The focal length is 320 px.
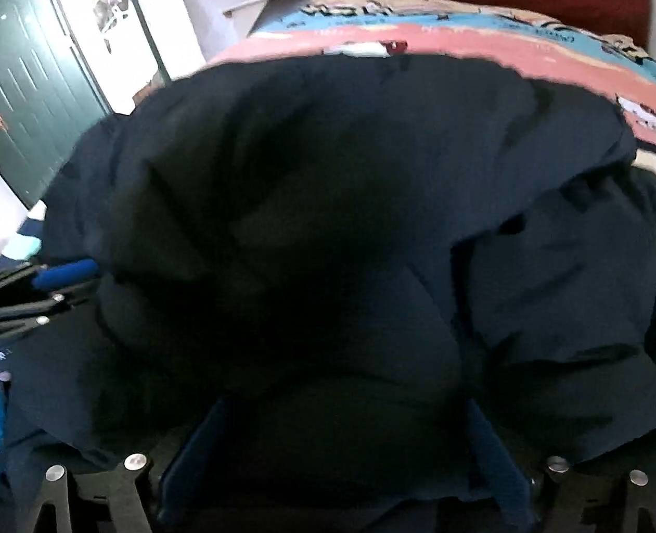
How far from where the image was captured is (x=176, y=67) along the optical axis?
3.619ft

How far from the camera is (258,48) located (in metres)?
0.703

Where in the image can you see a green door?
[24, 90]

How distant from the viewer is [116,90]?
5.078 ft

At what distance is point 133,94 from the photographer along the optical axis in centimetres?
194.9
